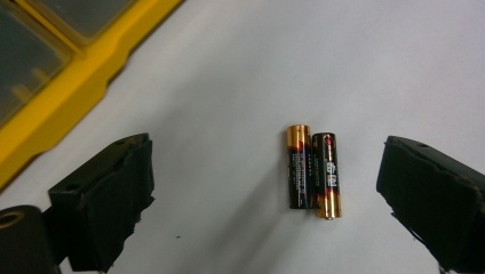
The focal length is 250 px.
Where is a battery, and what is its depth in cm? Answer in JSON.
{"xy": [325, 178], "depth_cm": 14.0}
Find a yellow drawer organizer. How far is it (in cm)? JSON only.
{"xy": [70, 39], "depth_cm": 13.9}
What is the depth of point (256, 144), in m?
0.160
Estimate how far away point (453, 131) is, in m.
0.159
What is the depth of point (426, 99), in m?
0.165
